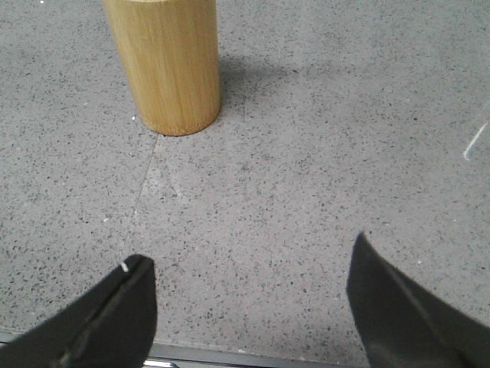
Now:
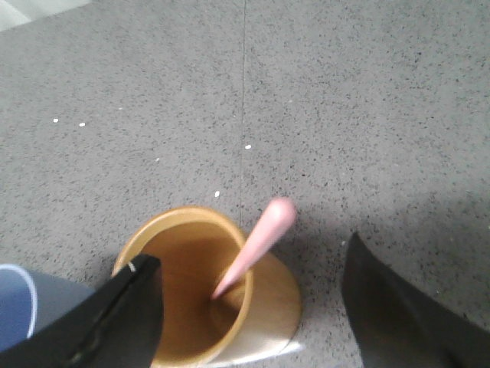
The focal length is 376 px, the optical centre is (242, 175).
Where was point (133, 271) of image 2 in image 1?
on the gripper
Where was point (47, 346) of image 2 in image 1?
on the gripper
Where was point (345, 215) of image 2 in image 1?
[266, 64]
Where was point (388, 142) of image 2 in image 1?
[305, 31]
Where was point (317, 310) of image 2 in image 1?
[231, 112]
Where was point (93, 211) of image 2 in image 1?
[41, 33]
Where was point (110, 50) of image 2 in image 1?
out of view
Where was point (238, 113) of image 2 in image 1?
out of view
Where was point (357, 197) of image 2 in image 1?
[277, 56]
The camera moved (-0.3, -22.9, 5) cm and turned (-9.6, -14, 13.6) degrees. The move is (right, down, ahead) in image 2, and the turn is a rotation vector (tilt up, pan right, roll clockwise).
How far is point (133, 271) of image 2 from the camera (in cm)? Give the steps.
Match in image 1: it moves with the camera, so can't triangulate
Depth ≈ 10.0 cm
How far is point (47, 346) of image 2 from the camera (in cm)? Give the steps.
Match in image 1: it moves with the camera, so can't triangulate
Depth ≈ 6.8 cm
